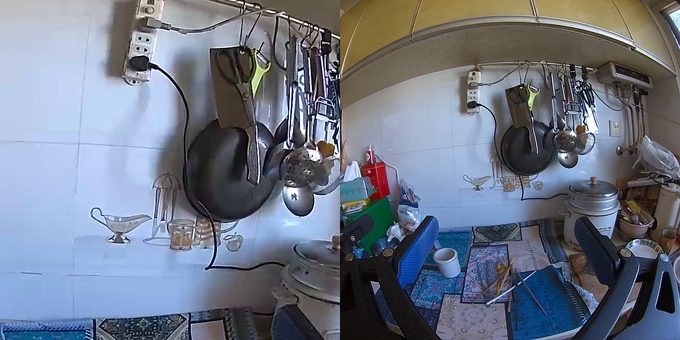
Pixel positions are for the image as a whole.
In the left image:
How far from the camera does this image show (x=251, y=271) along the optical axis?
814 mm

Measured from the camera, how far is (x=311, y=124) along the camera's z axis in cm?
70.7

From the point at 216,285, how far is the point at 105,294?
0.279 m

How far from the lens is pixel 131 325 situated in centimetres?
72.1

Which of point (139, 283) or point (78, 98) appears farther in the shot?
point (139, 283)

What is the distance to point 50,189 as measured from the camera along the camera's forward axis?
2.179ft

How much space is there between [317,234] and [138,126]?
0.583 metres

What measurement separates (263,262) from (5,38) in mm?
831

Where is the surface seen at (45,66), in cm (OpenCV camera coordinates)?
(-25.7, -22.7, 63.8)

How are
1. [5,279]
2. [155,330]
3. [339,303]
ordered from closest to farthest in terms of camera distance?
[339,303] → [5,279] → [155,330]

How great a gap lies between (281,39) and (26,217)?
74.7cm

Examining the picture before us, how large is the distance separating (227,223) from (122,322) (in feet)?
1.148

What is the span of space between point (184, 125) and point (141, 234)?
0.263m

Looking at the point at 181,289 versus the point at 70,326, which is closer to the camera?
the point at 70,326

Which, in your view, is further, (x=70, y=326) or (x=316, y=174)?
(x=316, y=174)

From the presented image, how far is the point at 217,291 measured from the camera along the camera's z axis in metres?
0.793

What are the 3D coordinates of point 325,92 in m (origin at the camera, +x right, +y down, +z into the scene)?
(0.367, -0.190, 0.697)

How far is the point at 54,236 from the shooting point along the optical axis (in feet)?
2.211

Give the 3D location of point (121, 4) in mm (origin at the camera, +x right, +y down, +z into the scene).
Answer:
(-99, -375, 664)

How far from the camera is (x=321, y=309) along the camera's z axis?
24.16 inches

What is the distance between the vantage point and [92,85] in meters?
0.668

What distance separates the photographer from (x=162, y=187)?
2.392ft

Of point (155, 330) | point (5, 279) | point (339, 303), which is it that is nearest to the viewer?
point (339, 303)
